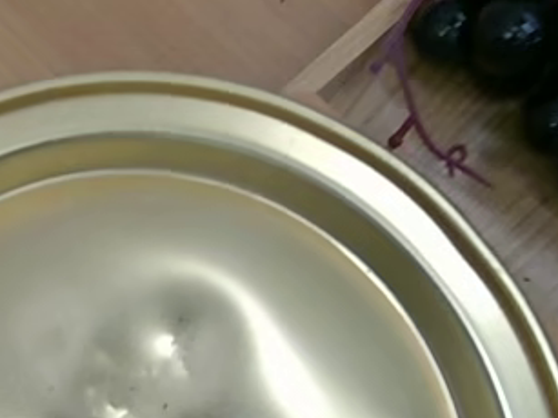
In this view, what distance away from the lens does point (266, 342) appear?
0.142m

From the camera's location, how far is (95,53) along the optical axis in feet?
0.792

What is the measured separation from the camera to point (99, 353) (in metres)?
0.139

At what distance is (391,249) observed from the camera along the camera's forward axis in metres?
0.143

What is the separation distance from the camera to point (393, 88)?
235 mm

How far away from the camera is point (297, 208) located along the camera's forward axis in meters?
0.147

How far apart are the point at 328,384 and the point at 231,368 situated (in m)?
0.019

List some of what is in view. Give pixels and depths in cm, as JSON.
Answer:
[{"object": "lid", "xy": [318, 340], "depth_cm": 14.3}]

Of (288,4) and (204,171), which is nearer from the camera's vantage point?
(204,171)

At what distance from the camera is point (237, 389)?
140 mm

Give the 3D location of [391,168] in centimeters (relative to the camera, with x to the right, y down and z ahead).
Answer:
(2.1, -0.8, 14.4)

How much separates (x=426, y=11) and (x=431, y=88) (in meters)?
0.026

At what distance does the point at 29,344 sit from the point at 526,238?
0.500 ft

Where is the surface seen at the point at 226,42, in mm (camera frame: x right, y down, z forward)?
(-19, -56, 246)

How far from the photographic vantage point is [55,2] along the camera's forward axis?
24.6cm

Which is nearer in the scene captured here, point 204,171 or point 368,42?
point 204,171

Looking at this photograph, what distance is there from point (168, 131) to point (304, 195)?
0.099 feet

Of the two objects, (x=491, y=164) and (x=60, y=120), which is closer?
(x=60, y=120)
